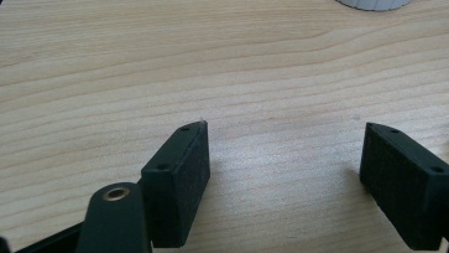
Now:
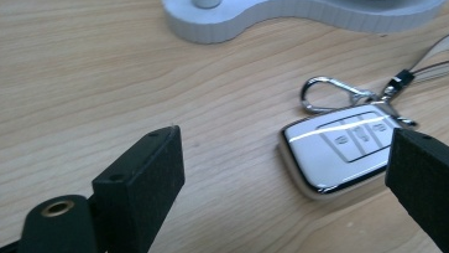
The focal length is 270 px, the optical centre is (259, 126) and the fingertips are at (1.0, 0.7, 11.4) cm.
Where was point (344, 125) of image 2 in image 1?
out of view
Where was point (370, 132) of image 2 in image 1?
out of view
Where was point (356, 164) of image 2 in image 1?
out of view
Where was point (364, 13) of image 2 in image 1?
out of view
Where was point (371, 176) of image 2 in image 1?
out of view
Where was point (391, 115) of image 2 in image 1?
out of view
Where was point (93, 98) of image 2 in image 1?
[244, 48]
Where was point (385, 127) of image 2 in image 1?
out of view
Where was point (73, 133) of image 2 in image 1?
[224, 79]
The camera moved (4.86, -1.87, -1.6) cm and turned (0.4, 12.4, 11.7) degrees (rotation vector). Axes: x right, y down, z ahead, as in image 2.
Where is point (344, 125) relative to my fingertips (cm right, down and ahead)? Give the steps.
In image 1: out of view, so can't triangulate
Depth ≈ 13.4 cm
Right of the camera = (x − centre x) × depth ÷ focal length = (344 − 259) × 13.4 ÷ 270 = 4.2 cm
Down from the camera = (y − centre y) × depth ÷ focal length = (125 − 126) × 13.4 ÷ 270 = 0.0 cm
Offset = (right, down, depth) − fingertips = (4.2, 0.0, 13.4) − (1.0, 0.7, 11.4) = (3.2, -0.7, 2.0) cm
Between the fingers? no
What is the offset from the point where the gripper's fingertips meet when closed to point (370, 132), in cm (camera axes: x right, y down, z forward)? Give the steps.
In image 1: out of view, so can't triangulate
Depth ≈ 13.3 cm
Right of the camera = (x − centre x) × depth ÷ focal length = (370 − 259) × 13.3 ÷ 270 = 5.5 cm
Down from the camera = (y − centre y) × depth ÷ focal length = (132 − 126) × 13.3 ÷ 270 = 0.3 cm
Offset = (right, down, depth) − fingertips = (5.5, 0.3, 13.3) − (1.0, 0.7, 11.4) = (4.5, -0.4, 1.9) cm
Between the fingers? no
